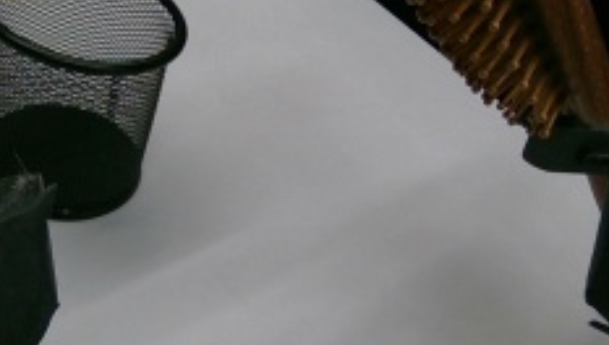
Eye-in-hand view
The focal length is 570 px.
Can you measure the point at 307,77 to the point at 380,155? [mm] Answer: 93 mm.
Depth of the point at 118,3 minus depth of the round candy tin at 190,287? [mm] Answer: Not in frame.
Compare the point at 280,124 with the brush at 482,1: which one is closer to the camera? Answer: The brush at 482,1.
